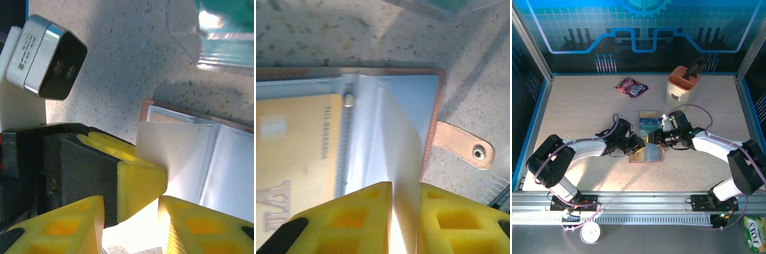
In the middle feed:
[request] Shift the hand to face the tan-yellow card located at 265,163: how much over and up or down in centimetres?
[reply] 5.0 cm to the left and 1.6 cm up.
